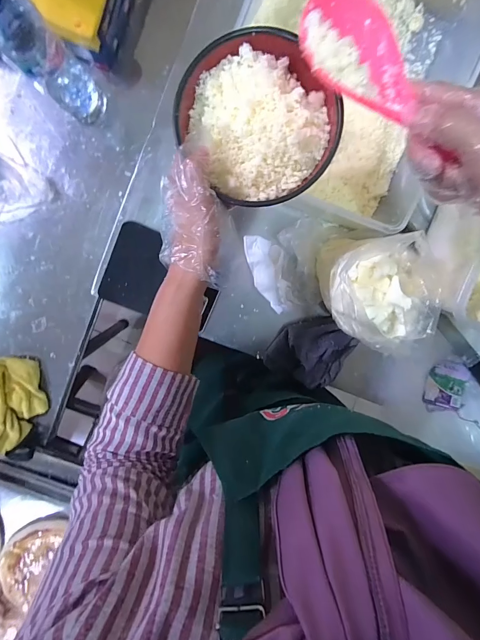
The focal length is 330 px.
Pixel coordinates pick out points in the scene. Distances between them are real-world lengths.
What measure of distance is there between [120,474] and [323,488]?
0.18 metres

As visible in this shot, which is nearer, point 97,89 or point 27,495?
point 97,89

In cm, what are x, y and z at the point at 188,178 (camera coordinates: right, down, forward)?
(-4.4, -12.3, 27.2)

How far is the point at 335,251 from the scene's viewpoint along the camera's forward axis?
0.52m

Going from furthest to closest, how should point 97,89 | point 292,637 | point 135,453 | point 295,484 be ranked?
point 97,89 → point 135,453 → point 295,484 → point 292,637

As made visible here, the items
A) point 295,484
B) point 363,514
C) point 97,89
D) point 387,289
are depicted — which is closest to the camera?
point 363,514

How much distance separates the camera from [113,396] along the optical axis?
333 millimetres

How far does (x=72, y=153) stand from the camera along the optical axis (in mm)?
508

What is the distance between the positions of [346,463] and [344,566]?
0.257 feet

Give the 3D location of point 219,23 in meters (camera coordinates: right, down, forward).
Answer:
(-0.031, -0.450, 0.467)

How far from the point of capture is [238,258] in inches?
20.78

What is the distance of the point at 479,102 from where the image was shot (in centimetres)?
21.6

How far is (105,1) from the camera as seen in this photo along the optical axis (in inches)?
16.09

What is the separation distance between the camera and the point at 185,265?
0.979 feet

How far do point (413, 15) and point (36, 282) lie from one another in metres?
0.72

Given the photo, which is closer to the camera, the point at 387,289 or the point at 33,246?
the point at 387,289

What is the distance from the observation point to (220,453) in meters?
0.31

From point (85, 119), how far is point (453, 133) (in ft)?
1.71

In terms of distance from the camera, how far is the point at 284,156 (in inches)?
11.43

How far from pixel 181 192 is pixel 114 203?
1.020 feet

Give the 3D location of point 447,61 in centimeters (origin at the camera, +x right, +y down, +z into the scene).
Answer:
(29.7, -37.3, 45.9)

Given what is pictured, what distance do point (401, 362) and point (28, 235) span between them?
0.66m

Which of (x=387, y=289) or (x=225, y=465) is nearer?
(x=225, y=465)
